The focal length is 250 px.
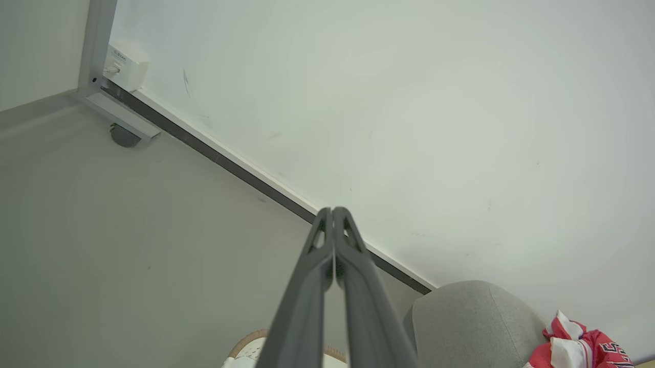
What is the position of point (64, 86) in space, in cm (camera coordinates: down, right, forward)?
(-23.6, -56.3, 49.2)

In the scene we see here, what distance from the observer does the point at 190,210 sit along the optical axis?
0.621 m

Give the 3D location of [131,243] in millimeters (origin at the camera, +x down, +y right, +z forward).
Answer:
(94, -401, 491)

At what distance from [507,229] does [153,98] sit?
1.134 meters

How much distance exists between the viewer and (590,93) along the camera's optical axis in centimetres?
55.0

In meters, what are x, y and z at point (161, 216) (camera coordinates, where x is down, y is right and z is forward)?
(0.046, -0.386, 0.564)

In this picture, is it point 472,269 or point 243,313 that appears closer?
point 243,313

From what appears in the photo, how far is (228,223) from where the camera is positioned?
0.667 meters

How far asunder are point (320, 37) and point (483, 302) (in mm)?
727

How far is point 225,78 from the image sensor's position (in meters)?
0.630

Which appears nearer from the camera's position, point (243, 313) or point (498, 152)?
point (243, 313)

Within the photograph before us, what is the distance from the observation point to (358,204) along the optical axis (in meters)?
0.802

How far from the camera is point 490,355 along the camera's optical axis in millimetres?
493

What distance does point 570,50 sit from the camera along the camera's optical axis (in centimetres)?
51.1

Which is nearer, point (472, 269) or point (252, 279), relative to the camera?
point (252, 279)

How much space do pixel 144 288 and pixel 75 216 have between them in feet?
0.638

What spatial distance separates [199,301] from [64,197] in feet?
1.100

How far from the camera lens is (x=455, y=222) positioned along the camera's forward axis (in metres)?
0.798

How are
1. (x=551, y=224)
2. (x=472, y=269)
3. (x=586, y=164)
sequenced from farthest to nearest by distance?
(x=472, y=269) → (x=551, y=224) → (x=586, y=164)

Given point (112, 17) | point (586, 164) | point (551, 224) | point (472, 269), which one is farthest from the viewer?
point (472, 269)

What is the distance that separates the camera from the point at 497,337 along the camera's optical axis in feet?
1.683

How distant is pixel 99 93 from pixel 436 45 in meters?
0.788

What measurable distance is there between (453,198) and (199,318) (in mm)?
724
